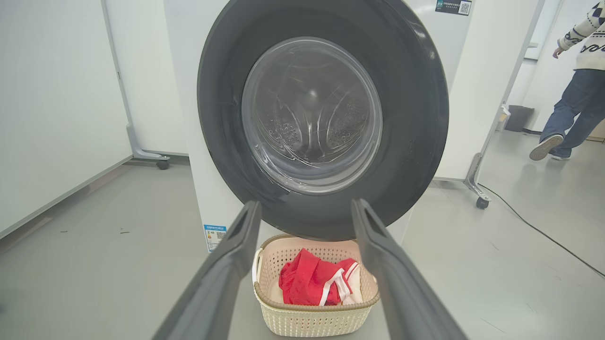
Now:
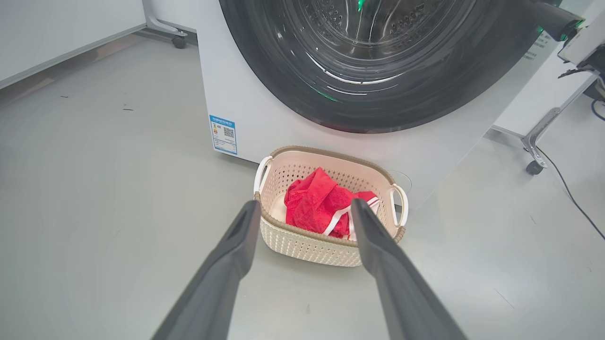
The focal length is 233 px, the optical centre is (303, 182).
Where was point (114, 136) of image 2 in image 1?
[116, 259]
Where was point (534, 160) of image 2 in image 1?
[479, 197]
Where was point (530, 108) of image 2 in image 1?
[457, 158]
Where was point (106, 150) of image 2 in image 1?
[110, 274]
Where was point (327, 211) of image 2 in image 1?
[317, 285]
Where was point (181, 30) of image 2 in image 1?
[164, 155]
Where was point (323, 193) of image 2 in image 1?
[310, 269]
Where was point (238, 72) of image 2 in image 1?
[224, 187]
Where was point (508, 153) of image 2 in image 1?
[458, 196]
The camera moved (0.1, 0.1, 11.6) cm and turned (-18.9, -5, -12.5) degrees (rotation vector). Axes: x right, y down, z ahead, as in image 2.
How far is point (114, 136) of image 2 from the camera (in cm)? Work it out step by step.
Same point in image 1: (116, 259)
Lens distortion: too large to triangulate
Estimated depth ≈ 54.9 cm
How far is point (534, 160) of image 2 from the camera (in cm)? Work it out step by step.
Same point in image 1: (479, 197)
Lens distortion: too large to triangulate
Estimated depth ≈ 94.3 cm
